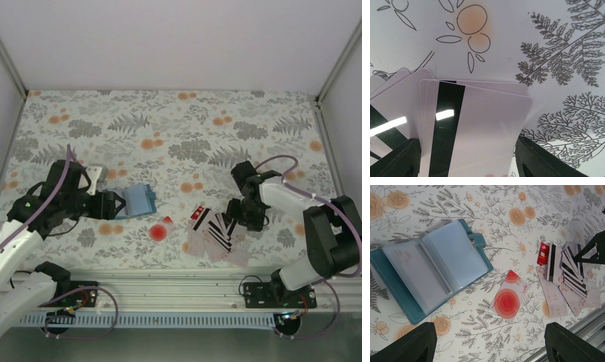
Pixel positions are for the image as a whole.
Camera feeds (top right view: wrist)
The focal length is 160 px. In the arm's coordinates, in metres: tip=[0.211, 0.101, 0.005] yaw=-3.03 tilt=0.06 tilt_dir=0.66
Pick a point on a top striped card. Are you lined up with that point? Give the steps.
Top striped card: pixel (475, 125)
Going straight down, the gripper lands at: (469, 144)
Gap right in the picture ≈ 0.004 m
Gap up in the picture ≈ 0.014 m
Picture right, in the arm's axes = (cos(yaw), sin(yaw)) = (cos(-3.03), sin(-3.03)) = (-0.994, -0.111)
Picture up, in the arm's axes = (-sin(yaw), cos(yaw)) = (0.111, -0.994)
Move = gap right × picture right + gap up × picture up = 0.004 × (-0.994, -0.111) + 0.014 × (0.111, -0.994) = (-0.002, -0.014) m
New position = tip + move = (0.211, 0.101) + (-0.002, -0.014) = (0.209, 0.087) m
Distance to move = √((-0.002)² + (-0.014)²) = 0.014 m
Lined up (within 0.02 m)? 0.014 < 0.02, so yes
